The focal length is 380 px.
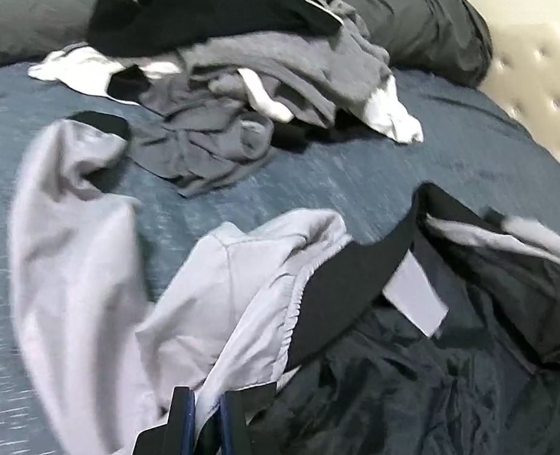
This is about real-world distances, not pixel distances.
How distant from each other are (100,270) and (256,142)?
26.9cm

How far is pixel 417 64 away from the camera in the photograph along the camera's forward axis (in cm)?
82.0

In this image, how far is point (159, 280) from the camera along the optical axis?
0.27 meters

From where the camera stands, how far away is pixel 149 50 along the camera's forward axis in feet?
1.53

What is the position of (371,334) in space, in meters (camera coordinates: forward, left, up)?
(0.251, -0.065, -0.072)

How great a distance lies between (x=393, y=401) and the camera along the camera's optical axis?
0.22 m

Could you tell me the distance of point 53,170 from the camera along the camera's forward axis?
27.0 centimetres

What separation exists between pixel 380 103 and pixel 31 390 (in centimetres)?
55.9

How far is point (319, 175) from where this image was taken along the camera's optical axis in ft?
1.43

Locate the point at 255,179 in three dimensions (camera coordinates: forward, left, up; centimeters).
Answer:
(39.7, 2.4, 5.1)

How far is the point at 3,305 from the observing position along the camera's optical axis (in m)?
0.21

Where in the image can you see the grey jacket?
(252, 299)

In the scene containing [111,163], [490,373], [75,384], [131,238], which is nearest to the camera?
[75,384]

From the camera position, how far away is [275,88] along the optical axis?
43.0 centimetres

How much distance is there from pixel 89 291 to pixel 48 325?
0.147 ft

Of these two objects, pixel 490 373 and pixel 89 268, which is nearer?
pixel 89 268

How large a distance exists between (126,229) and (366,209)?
0.929 ft

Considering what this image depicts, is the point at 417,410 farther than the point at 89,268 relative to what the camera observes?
Yes
